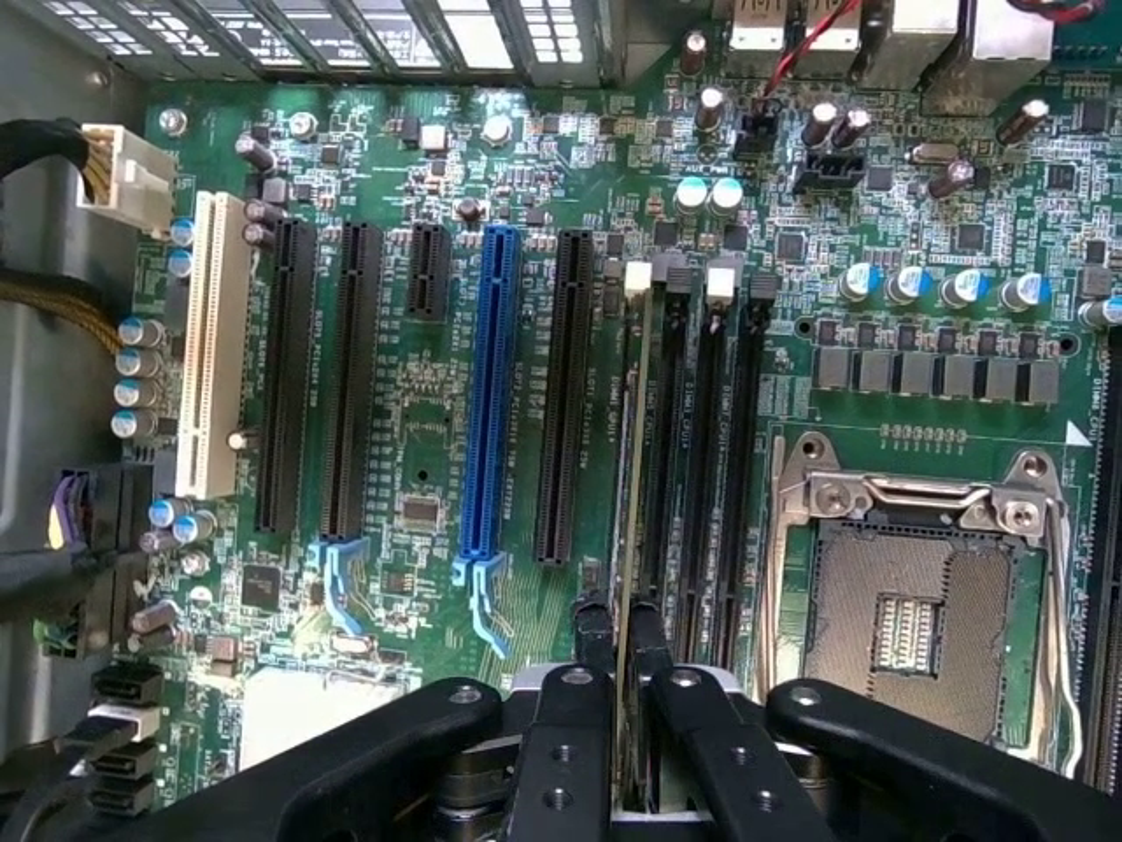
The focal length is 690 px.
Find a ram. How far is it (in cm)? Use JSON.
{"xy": [628, 476], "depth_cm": 18.8}
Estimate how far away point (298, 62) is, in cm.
19.2
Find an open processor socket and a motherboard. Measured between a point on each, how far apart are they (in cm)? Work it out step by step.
Open processor socket: pixel (912, 606), depth ~ 18.0 cm
Motherboard: pixel (421, 439), depth ~ 19.8 cm
Gap in the image plane ~ 13.9 cm
Depth gap = 19.8 - 18.0 = 1.8 cm
Total distance = sqrt(gap in the image plane**2 + depth gap**2) = sqrt(13.9**2 + 1.8**2) = 14.0 cm
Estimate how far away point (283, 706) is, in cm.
19.5
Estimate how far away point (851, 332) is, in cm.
18.3
